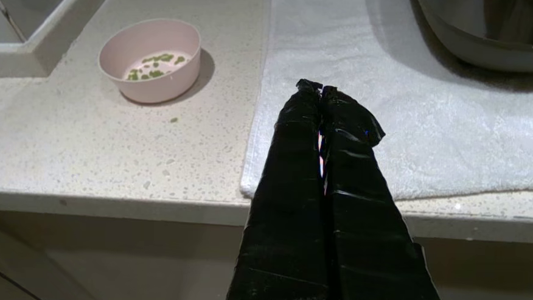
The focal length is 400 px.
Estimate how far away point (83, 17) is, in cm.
59.7
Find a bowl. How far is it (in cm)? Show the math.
Location: (149, 55)
Edge pixels: (98, 61), (199, 61)
Span in the image = 199 - 98 = 101 px
Physical span ~ 12.0 cm
Distance from the camera = focal length * physical span / span in the image = 400 * 12.0 / 101 = 47.5 cm
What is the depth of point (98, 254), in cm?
53.4
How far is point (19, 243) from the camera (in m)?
0.516
